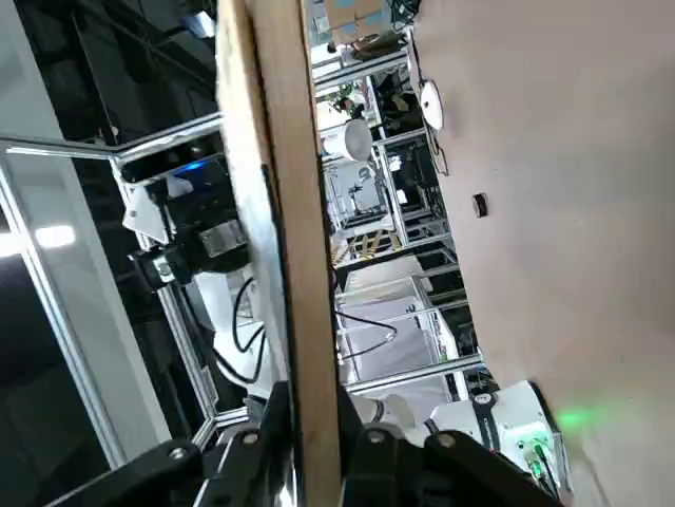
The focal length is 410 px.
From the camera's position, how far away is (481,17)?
0.668 m

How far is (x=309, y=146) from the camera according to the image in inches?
3.88

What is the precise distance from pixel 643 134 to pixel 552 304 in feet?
1.271

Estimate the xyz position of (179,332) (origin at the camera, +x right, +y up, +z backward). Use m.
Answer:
(-0.648, -0.313, -1.659)

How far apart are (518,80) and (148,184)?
0.524m

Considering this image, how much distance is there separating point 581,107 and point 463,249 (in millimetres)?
926

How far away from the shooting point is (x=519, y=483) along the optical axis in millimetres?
89

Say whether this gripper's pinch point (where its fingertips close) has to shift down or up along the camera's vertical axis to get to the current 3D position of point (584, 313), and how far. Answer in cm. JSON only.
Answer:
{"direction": "down", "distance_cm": 2.7}

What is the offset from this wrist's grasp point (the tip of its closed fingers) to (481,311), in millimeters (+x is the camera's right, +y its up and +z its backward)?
(469, -125, -1162)

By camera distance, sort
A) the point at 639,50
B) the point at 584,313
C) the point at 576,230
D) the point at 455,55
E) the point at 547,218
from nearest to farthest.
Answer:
the point at 639,50, the point at 576,230, the point at 584,313, the point at 547,218, the point at 455,55

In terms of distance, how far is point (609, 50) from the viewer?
382 mm

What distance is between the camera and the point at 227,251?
409 millimetres

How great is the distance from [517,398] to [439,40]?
0.853 meters

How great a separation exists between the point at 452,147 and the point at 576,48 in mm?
697

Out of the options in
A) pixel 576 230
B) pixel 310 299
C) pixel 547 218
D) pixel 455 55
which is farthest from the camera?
pixel 455 55

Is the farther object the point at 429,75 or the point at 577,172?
the point at 429,75

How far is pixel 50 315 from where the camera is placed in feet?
3.532

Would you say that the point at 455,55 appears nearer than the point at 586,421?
No

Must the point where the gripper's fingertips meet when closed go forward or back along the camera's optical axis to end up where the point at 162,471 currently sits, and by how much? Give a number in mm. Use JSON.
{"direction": "back", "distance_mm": 60}

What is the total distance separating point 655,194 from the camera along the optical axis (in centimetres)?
37.0

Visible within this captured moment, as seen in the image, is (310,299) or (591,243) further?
(591,243)

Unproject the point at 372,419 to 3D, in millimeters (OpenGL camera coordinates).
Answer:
(77, -373, -925)

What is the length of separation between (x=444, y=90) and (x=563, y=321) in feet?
2.149

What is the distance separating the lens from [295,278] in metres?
0.104

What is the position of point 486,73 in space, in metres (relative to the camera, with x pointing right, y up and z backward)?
(0.259, 0.319, -0.711)

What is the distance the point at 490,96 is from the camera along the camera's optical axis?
72.5 cm

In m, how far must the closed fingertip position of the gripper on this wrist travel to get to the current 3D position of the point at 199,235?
0.279
